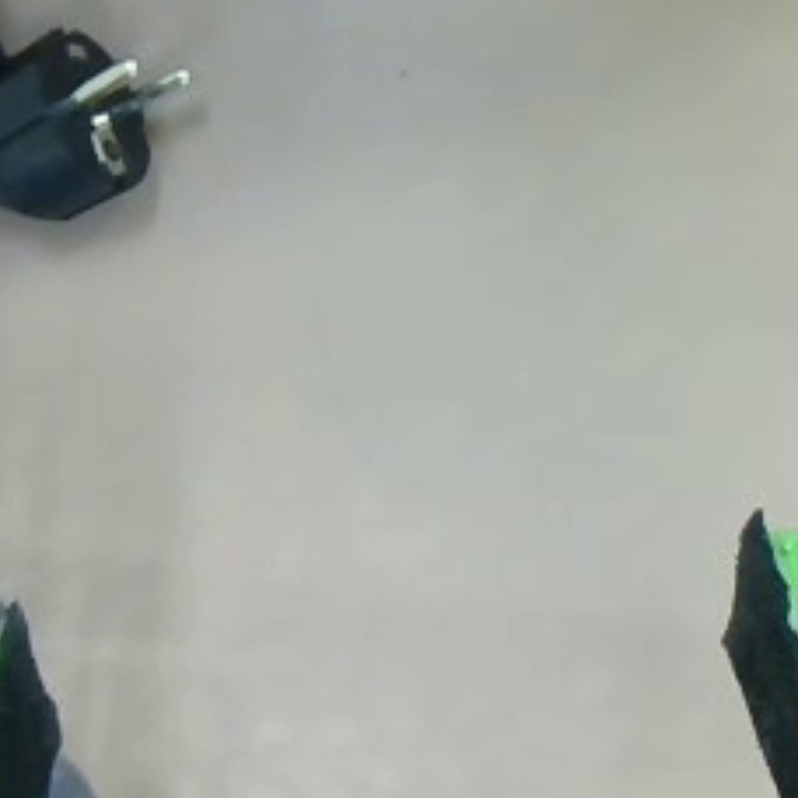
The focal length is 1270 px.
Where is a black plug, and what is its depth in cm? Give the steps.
Location: (50, 127)
Endpoints: (22, 213), (90, 40)
Apparent size = √((90 - 22)² + (213 - 40)²) = 186 px
Actual size ≈ 4.0 cm
Depth = focal length · actual size / apparent size = 1270 · 4.0 / 186 = 27.3 cm
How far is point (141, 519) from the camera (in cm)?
28.3
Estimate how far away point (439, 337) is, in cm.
27.9
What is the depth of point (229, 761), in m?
0.28
